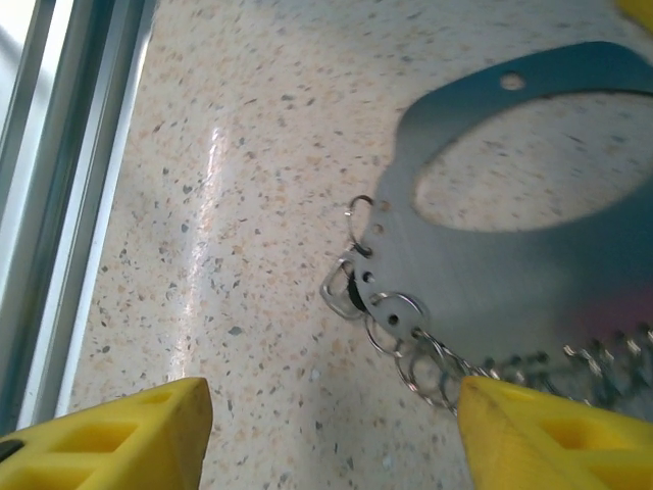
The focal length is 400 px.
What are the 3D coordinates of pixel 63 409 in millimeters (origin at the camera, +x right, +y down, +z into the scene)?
(-108, 65, 161)

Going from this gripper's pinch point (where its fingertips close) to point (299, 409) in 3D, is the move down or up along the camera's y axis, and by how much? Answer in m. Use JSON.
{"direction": "down", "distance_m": 0.027}

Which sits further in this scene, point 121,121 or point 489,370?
point 121,121

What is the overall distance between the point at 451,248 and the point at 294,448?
0.10 meters

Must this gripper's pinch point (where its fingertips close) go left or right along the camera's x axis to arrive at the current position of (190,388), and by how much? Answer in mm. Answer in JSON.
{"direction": "left", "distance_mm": 30}

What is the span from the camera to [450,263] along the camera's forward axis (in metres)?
0.16

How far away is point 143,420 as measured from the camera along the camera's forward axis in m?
0.07

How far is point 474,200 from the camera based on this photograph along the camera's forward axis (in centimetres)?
16.1

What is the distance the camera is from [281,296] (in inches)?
6.29

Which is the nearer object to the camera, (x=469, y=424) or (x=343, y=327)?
(x=469, y=424)

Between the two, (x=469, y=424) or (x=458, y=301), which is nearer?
(x=469, y=424)

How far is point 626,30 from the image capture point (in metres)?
0.17

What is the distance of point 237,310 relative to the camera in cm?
16.0

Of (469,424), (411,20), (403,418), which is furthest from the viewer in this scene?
(411,20)

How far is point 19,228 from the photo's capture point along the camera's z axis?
0.17 meters

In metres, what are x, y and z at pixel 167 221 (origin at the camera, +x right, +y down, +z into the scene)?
(-0.067, -0.012, 0.167)

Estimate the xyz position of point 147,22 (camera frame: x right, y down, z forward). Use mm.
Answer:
(-83, -105, 183)

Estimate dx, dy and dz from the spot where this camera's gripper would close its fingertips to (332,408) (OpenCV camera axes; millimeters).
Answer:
(0, 26, 59)

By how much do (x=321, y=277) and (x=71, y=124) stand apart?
0.13 m

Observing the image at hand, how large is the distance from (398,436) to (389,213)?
0.280ft

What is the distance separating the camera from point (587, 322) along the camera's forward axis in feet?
0.49

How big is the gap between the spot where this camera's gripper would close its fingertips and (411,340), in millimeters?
66

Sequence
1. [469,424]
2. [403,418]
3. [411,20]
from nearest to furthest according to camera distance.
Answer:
[469,424] → [403,418] → [411,20]

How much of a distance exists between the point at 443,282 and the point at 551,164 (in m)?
0.07

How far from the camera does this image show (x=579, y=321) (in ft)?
0.49

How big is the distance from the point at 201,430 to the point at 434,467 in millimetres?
98

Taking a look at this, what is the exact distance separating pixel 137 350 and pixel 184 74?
0.395 feet
